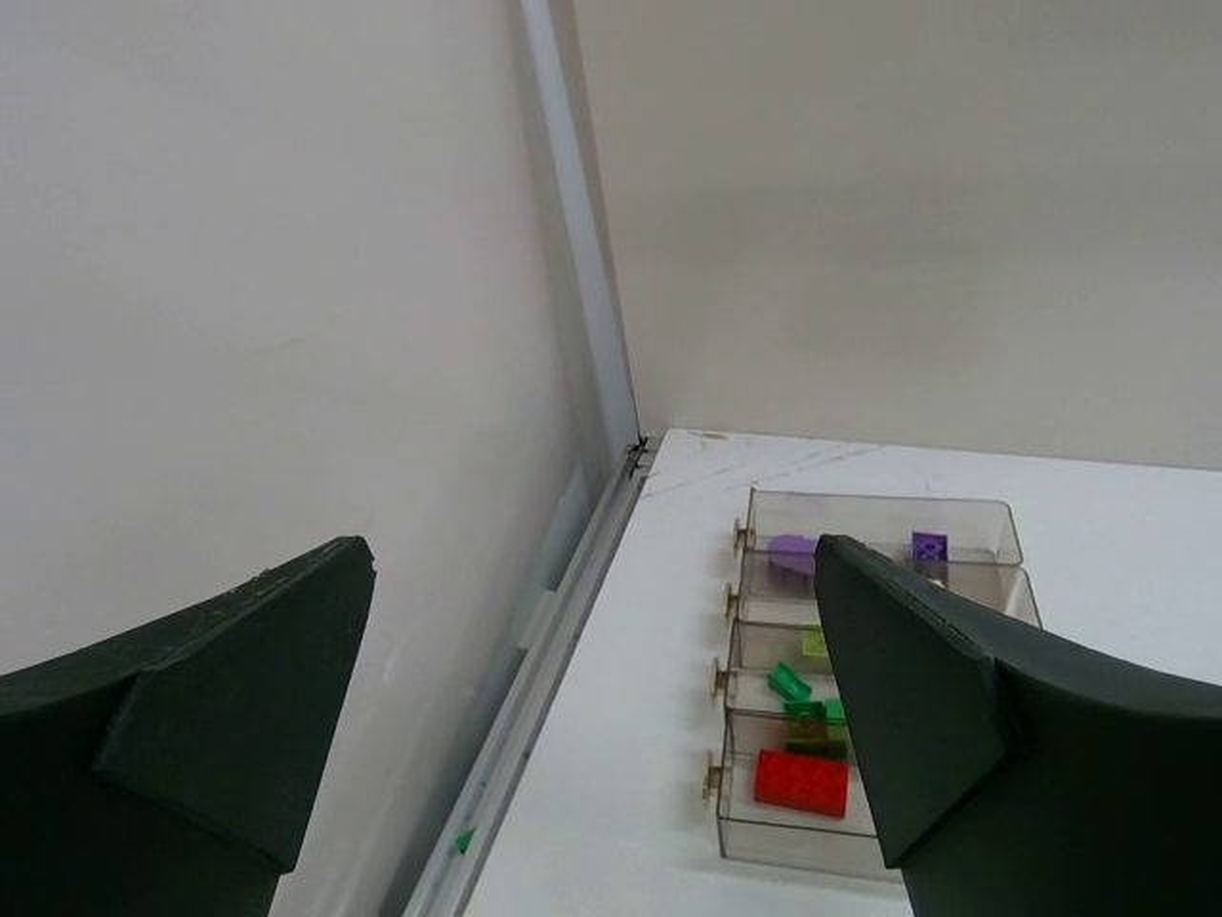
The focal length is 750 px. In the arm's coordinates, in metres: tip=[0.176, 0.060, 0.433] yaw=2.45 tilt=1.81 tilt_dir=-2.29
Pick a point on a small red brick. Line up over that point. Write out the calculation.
Small red brick: at (795, 782)
Where the gripper would land: below the image
Error right in the image ~ 0.082 m
Error up in the image ~ 0.176 m
Image right, in the arm's axes = (cos(yaw), sin(yaw)) = (cos(2.45), sin(2.45)) = (-0.770, 0.638)
Image up, in the arm's axes = (-sin(yaw), cos(yaw)) = (-0.638, -0.770)
Move = error right * image right + error up * image up = 0.082 * (-0.770, 0.638) + 0.176 * (-0.638, -0.770) = (-0.175, -0.083) m
New position = tip + move = (0.176, 0.060) + (-0.175, -0.083) = (0.001, -0.023) m
Length of the move = sqrt((-0.175)**2 + (-0.083)**2) = 0.194 m
Lined up to begin with (within 0.02 m)? 0.194 >= 0.02, so no
